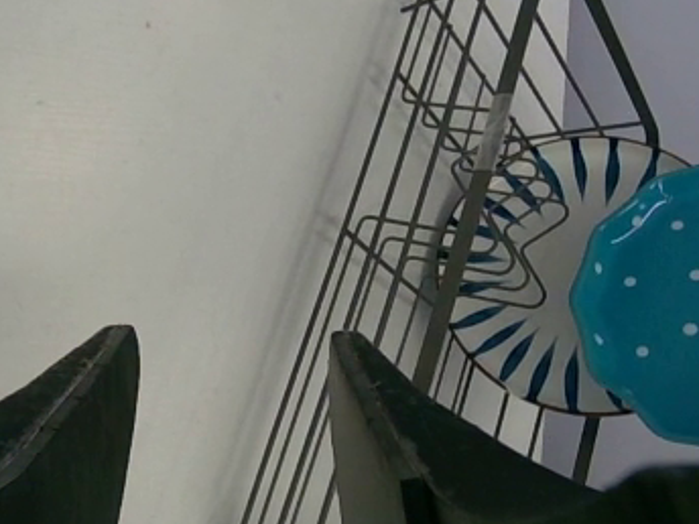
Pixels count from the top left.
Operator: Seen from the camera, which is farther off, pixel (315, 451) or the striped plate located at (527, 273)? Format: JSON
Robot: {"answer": "striped plate located at (527, 273)"}
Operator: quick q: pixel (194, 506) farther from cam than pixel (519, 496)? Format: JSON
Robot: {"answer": true}
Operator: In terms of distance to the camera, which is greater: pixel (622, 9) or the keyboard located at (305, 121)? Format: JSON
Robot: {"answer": null}
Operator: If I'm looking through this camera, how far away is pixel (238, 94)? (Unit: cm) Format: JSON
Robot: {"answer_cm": 41.4}
